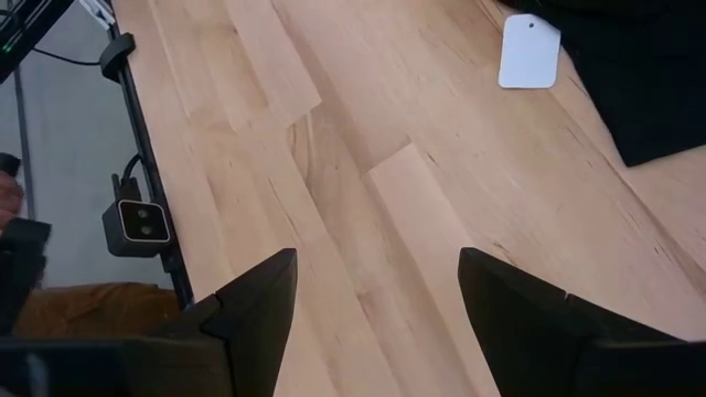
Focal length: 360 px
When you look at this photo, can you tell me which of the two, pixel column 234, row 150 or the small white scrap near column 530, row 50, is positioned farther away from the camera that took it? pixel column 234, row 150
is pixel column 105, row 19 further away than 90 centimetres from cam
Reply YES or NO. NO
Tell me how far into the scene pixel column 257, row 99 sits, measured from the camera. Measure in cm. The depth is 34.4 centimetres.
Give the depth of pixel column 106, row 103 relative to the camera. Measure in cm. 45.9 centimetres, roughly.
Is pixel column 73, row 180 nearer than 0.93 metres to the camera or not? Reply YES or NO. NO
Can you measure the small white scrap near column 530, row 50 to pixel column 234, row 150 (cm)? 26.2 centimetres
